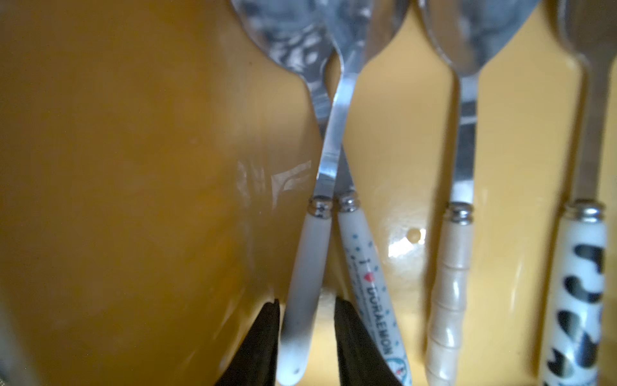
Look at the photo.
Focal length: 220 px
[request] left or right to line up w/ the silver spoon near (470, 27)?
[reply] Right.
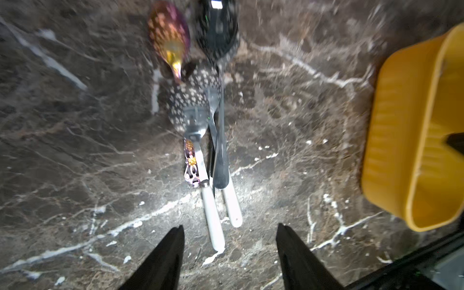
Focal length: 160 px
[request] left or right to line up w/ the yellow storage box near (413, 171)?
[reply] Right.
